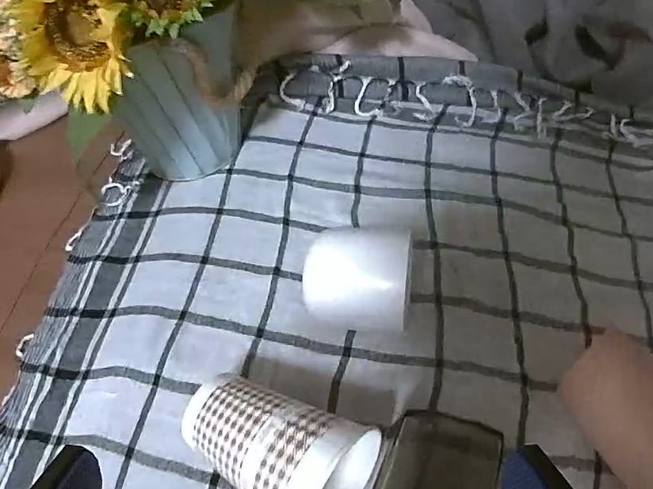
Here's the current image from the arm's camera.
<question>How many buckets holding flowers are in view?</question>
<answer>There is one bucket holding flowers.</answer>
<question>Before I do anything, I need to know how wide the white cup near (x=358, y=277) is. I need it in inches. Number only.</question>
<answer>2.6</answer>
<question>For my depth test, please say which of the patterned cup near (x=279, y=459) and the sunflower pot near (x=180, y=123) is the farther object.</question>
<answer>sunflower pot</answer>
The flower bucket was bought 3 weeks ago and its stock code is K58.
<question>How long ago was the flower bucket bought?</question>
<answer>3 weeks ago</answer>
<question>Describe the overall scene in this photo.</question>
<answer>A light cloth with dark grid lines and a fringed edge is spread out, with a plain white cup-like object, a checkered paper cup and a dark glassy object on it. A metal-looking bucket of sunflowers stands toward the back, and part of a person's hand or arm shows at the right.</answer>
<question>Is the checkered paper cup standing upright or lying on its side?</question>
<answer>It is lying on its side.</answer>
